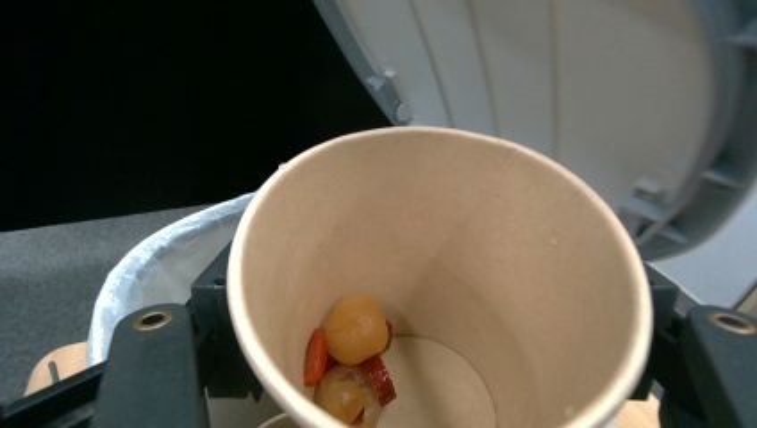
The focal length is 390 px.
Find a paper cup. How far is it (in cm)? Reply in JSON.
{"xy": [429, 218], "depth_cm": 11.7}
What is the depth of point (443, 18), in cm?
15.9
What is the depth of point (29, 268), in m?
1.303
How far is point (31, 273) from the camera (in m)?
1.287
